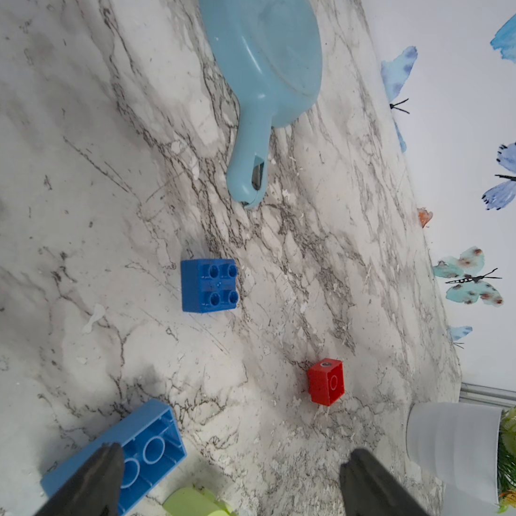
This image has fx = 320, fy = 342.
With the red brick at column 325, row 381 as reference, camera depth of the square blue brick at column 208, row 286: closer.
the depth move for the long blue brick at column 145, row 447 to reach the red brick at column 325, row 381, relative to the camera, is farther
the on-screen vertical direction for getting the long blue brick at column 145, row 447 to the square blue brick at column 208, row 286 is up
